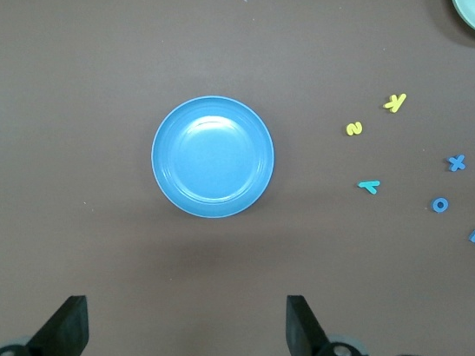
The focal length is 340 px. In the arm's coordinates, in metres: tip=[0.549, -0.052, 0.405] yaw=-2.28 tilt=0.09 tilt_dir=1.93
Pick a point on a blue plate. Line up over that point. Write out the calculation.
Blue plate: at (213, 157)
Where the gripper would land: (213, 173)
Offset right in the image ≈ 0.001 m
Offset up in the image ≈ 0.025 m
Image right, in the arm's axes = (cos(yaw), sin(yaw)) = (cos(-2.28), sin(-2.28)) = (-0.651, -0.759)
Image up, in the arm's axes = (-sin(yaw), cos(yaw)) = (0.759, -0.651)
Move = offset right × image right + offset up × image up = 0.001 × (-0.651, -0.759) + 0.025 × (0.759, -0.651) = (0.018, -0.017) m
Goal = tip + move = (0.549, -0.052) + (0.018, -0.017) = (0.567, -0.069) m
Length of the move = √(0.018² + (-0.017)²) = 0.025 m
Lined up before the move (within 0.02 m)? 0.025 ≥ 0.02, so no
